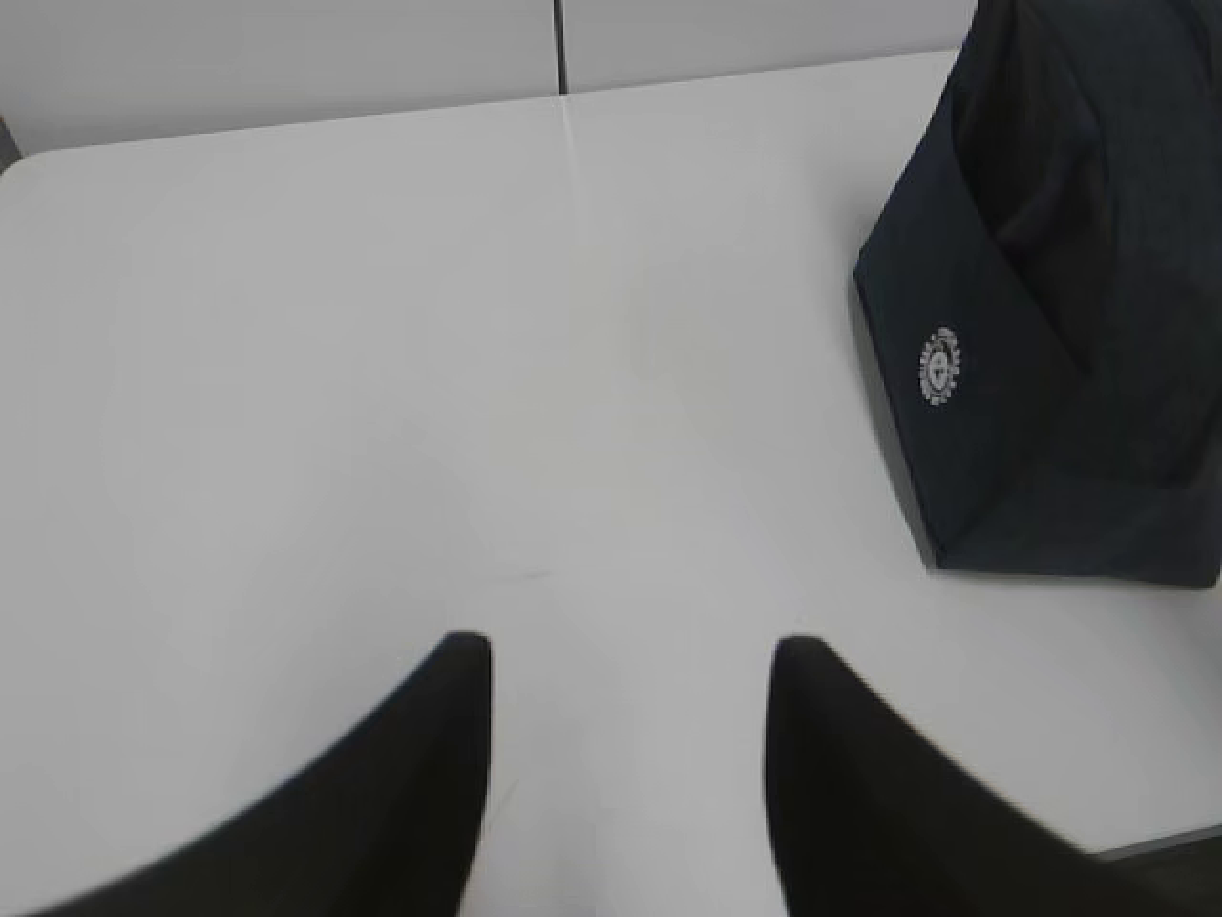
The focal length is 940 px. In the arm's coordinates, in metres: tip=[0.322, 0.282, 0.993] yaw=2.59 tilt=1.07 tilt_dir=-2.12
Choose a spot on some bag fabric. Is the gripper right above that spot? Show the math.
Bag fabric: pixel (1041, 258)
Where the gripper would land: below the picture
Offset right in the picture ~ 0.159 m
Offset up in the picture ~ 0.230 m
Picture right, in the arm's axes = (cos(yaw), sin(yaw)) = (cos(2.59), sin(2.59)) = (-0.852, 0.524)
Picture up, in the arm's axes = (-sin(yaw), cos(yaw)) = (-0.524, -0.852)
Move = offset right * picture right + offset up * picture up = 0.159 * (-0.852, 0.524) + 0.230 * (-0.524, -0.852) = (-0.256, -0.113) m
Goal = tip + move = (0.322, 0.282) + (-0.256, -0.113) = (0.066, 0.169) m
Distance to move = sqrt((-0.256)**2 + (-0.113)**2) = 0.280 m
Lined up (within 0.02 m)? 0.280 >= 0.02, so no
